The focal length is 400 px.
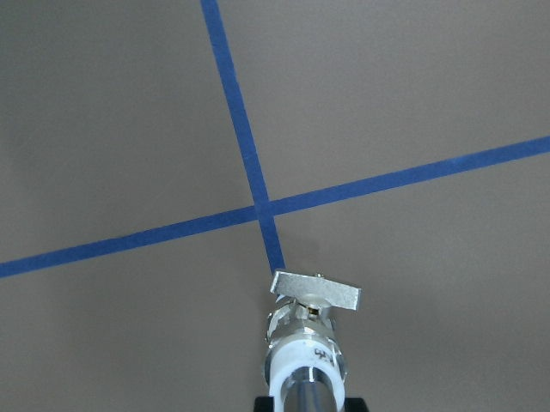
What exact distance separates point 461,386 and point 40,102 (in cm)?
33.7

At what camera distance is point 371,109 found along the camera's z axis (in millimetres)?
247

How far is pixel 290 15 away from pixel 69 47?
0.460 feet

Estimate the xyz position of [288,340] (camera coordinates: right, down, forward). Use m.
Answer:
(0.006, 0.066, 0.191)

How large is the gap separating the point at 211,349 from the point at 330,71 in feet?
0.657

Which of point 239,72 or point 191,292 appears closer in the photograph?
point 239,72

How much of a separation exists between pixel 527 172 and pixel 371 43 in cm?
12.7

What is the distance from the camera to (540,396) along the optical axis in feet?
0.885

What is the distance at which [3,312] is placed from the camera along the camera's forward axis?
0.275m

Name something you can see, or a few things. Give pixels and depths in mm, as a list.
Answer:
- tape cross (264, 208): 258 mm
- valve (308, 339): 189 mm
- silvery pipe (306, 396): 159 mm

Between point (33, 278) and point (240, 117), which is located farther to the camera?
point (33, 278)

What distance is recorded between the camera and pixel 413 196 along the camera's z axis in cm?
25.4

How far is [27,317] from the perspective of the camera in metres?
0.275

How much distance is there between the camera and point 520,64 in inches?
9.46

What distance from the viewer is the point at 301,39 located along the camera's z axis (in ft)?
0.797

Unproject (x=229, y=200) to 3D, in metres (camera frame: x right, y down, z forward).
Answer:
(-0.030, -0.003, 0.258)

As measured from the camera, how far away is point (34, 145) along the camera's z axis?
258 mm
